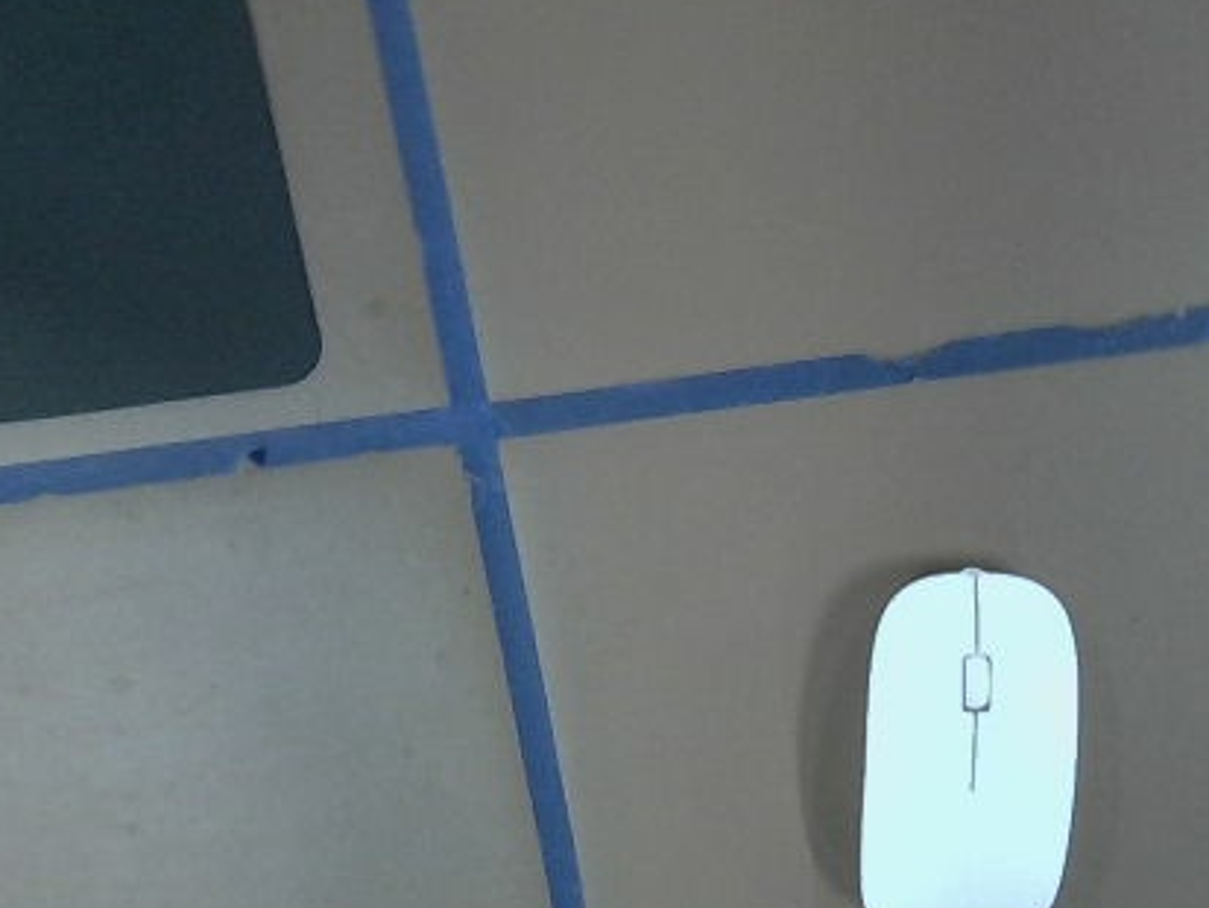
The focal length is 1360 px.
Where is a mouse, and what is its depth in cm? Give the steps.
Position in the image: (970, 716)
Edge pixels: (868, 750), (1075, 760)
Span in pixels = √((1075 - 868)² + (760 - 750)²) = 207 px
True span ≈ 5.9 cm
Depth = focal length · true span / span in pixels = 1360 · 5.9 / 207 = 38.8 cm
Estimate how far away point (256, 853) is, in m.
0.398
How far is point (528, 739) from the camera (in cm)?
38.9
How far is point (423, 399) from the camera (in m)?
0.357
